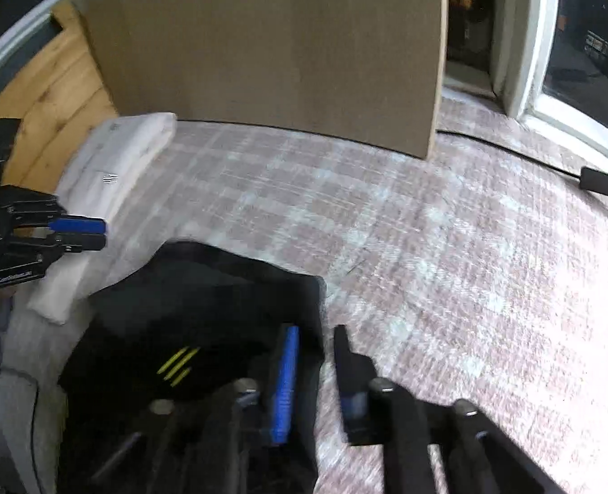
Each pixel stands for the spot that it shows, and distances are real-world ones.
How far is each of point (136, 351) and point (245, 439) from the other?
0.145 metres

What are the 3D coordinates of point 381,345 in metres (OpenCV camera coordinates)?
(0.043, 0.054, 0.142)

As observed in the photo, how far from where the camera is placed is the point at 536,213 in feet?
0.512

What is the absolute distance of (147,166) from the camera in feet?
0.927

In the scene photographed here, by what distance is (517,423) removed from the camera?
0.097 m

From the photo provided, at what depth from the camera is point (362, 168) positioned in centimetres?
20.9

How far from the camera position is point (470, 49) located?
212 millimetres

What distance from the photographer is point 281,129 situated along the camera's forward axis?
25.6 cm

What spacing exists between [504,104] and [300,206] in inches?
9.74

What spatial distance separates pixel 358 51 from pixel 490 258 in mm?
171

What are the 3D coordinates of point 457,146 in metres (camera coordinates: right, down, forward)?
(0.131, -0.088, 0.202)

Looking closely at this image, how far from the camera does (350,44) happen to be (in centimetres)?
16.2

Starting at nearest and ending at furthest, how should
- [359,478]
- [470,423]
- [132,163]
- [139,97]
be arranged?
[470,423] → [359,478] → [132,163] → [139,97]

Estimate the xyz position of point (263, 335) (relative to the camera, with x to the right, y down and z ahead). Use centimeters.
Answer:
(-2.4, 5.1, 15.5)

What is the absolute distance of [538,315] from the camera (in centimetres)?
12.4

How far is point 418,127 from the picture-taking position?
7.31 inches

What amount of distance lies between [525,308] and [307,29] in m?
0.248

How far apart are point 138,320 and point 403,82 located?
0.254 meters

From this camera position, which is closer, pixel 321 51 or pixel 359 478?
pixel 359 478

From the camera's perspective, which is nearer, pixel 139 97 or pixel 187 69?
pixel 187 69

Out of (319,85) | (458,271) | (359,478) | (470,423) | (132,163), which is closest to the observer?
(470,423)

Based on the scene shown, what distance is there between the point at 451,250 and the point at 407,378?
8.4 centimetres

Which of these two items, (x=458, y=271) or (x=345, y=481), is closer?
(x=345, y=481)
